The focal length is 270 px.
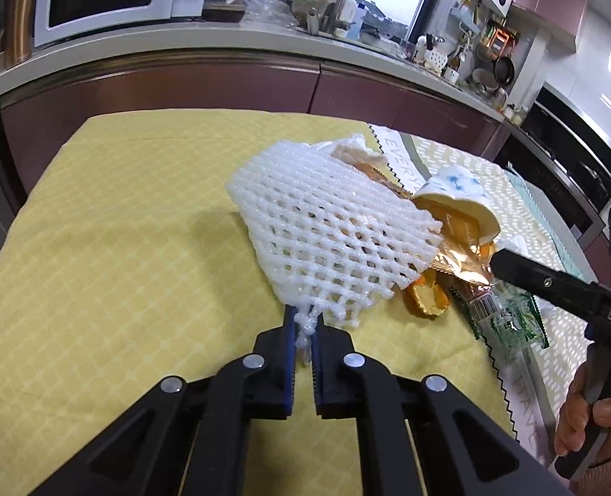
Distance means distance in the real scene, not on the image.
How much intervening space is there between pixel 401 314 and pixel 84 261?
0.662ft

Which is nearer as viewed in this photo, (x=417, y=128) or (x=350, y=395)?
(x=350, y=395)

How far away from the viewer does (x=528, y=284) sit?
11.2cm

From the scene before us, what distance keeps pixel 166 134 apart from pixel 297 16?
0.954m

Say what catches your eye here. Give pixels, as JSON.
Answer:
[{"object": "foam net", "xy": [333, 239]}]

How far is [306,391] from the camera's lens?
0.380 ft

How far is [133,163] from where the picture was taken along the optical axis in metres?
0.182

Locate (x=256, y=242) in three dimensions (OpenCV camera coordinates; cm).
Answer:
(-2.4, -0.3, 12.9)

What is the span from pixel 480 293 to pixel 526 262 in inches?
2.33

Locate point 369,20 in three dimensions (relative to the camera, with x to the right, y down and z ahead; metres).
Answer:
(0.380, -1.317, 1.092)

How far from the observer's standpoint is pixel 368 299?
0.120 m

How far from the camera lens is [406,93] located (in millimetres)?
703

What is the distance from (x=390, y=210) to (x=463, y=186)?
0.115m

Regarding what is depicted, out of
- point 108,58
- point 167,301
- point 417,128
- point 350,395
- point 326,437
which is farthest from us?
point 417,128

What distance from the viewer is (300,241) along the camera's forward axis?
0.121 metres

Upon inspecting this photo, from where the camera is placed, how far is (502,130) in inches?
48.48

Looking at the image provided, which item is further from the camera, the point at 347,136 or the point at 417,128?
the point at 417,128

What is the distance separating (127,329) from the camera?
10.8 centimetres
